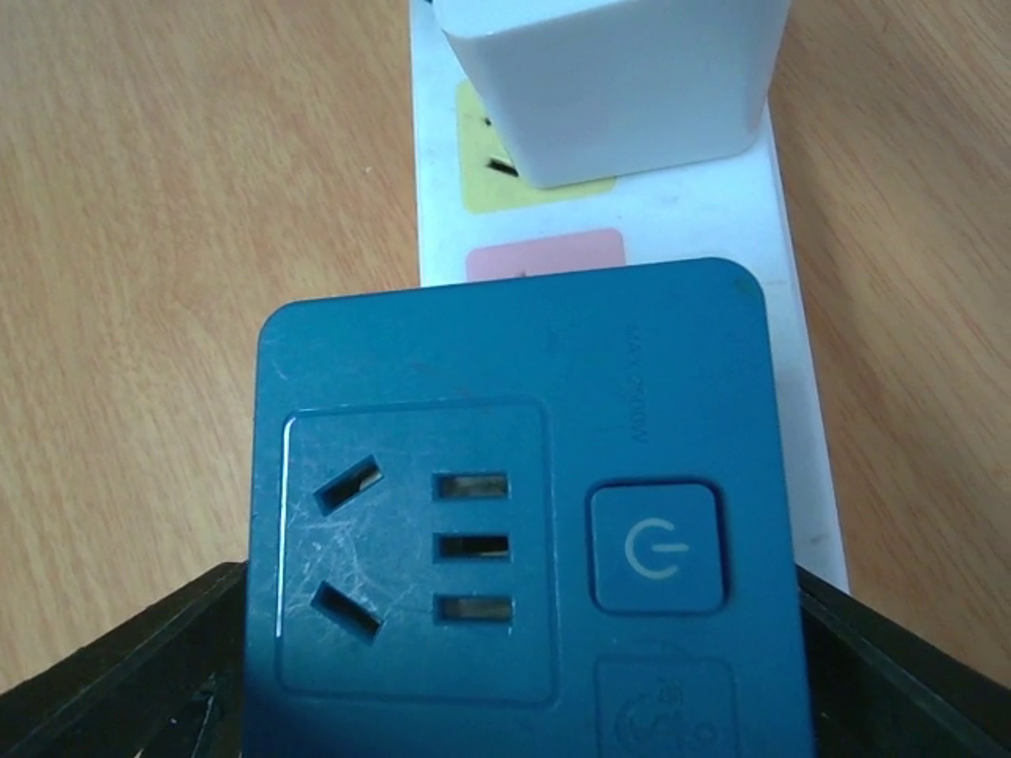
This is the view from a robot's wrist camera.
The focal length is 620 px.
the power button aperture needed: 13 millimeters
range the power button seen at column 657, row 561 to the long white power strip seen at column 485, row 225: 90 millimeters
lens-to-long white power strip distance: 135 millimeters
nearer item, the white cube charger seen at column 594, row 87 vs the power button: the power button
depth of the plug seen at column 522, row 528: 67 millimeters
